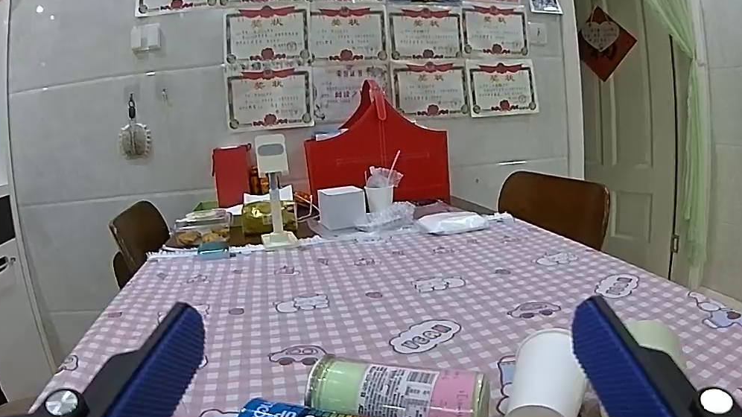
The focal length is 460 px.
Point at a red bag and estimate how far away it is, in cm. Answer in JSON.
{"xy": [379, 154], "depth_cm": 130.7}
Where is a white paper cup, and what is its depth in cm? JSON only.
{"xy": [543, 389], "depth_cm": 30.0}
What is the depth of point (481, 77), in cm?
158.9
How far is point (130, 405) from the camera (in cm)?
7.1
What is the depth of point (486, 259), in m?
0.781
